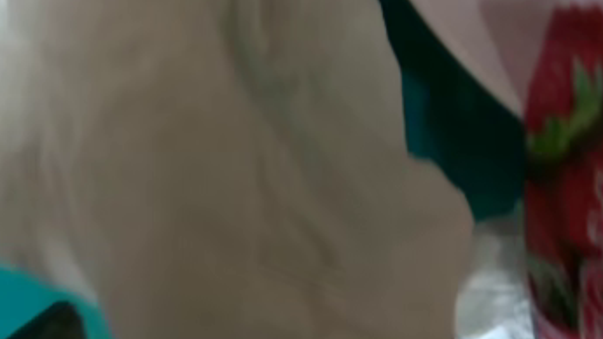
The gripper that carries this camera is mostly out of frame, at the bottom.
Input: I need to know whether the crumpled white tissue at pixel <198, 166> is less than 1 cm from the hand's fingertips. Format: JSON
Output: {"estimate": false}
